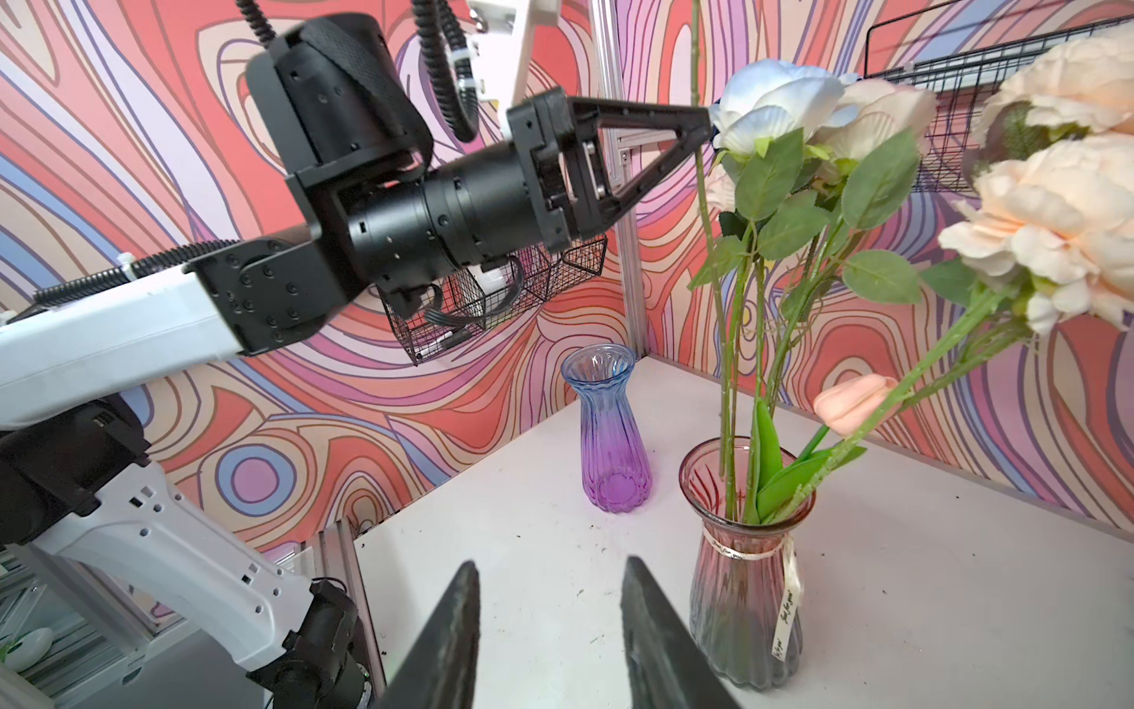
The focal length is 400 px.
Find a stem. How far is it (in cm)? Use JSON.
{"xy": [982, 306], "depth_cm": 20.3}
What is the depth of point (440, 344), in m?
0.61
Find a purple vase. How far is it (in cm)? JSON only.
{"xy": [604, 405], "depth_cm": 51.7}
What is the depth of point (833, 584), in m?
0.44
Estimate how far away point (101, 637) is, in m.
0.59
